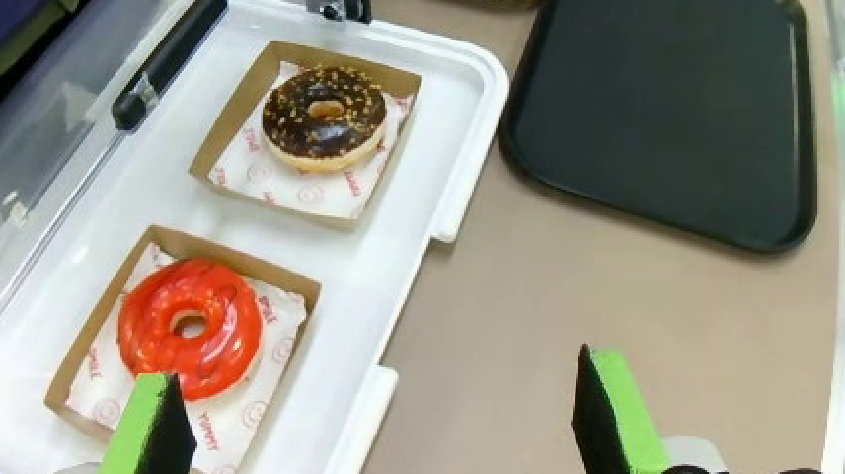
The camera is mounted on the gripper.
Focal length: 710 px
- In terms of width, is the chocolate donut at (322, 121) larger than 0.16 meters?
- no
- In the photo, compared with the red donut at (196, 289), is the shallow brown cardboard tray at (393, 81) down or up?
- up
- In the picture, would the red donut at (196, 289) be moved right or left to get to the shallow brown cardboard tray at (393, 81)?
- right
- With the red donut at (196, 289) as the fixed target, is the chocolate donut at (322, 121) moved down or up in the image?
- down
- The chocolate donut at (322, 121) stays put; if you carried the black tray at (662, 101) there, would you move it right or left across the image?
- left
